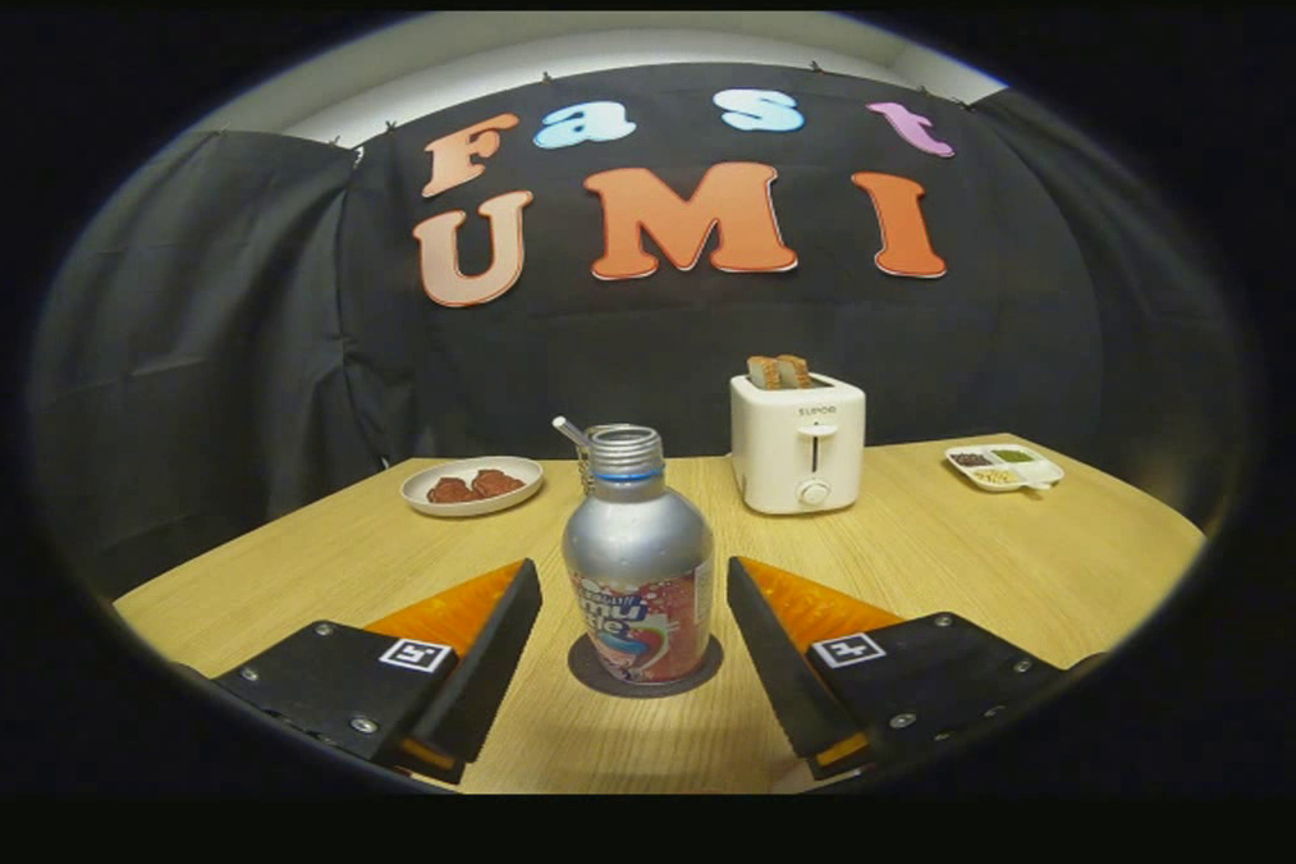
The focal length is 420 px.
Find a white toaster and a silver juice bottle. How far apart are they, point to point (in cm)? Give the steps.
White toaster: at (796, 443), depth ≈ 41.1 cm
Silver juice bottle: at (637, 556), depth ≈ 17.4 cm
Offset in the image plane ≈ 18.0 cm
Depth offset = 41.1 − 17.4 = 23.7 cm
Distance = √(offset in the image plane² + depth offset²) = √(18.0² + 23.7²) = 29.8 cm
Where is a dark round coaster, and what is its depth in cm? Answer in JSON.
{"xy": [648, 689], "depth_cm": 20.9}
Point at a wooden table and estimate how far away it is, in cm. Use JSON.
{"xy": [942, 557], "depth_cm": 27.3}
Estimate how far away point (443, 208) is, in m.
0.836
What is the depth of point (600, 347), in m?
0.818
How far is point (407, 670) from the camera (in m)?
0.065
